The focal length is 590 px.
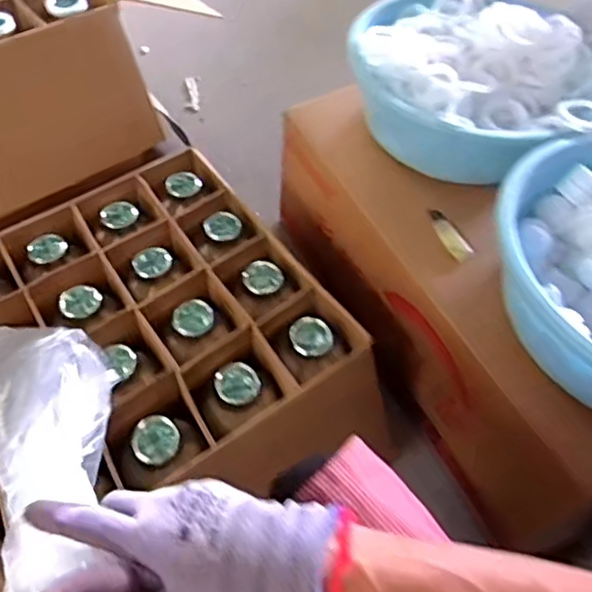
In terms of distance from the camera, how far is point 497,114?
0.795 meters

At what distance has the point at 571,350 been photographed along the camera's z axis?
0.589 m

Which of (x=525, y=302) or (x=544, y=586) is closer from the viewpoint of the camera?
(x=544, y=586)

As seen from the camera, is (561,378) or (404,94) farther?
(404,94)

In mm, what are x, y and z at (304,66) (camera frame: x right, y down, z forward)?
(28, -754, 1863)

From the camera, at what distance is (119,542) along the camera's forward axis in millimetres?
365

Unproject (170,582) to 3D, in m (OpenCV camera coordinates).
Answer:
(-0.073, 0.162, 0.363)

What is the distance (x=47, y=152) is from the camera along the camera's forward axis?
0.865 metres

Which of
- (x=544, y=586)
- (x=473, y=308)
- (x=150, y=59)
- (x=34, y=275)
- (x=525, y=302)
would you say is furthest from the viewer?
(x=150, y=59)

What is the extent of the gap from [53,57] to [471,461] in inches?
32.37

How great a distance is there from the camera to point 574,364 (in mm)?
606

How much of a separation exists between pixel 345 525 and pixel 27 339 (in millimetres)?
227

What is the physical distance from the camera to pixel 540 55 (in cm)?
84.4

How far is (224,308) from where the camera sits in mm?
839

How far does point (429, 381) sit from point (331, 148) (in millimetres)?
355

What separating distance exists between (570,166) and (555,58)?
0.218m

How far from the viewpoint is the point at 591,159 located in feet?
2.492

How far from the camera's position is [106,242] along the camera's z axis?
35.00 inches

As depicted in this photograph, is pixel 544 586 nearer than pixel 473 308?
Yes

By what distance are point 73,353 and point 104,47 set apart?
2.029ft

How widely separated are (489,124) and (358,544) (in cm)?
59.6

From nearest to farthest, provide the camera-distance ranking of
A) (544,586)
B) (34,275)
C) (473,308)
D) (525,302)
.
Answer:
(544,586), (525,302), (473,308), (34,275)

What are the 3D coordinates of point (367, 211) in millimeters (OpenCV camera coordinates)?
(100, -121, 832)
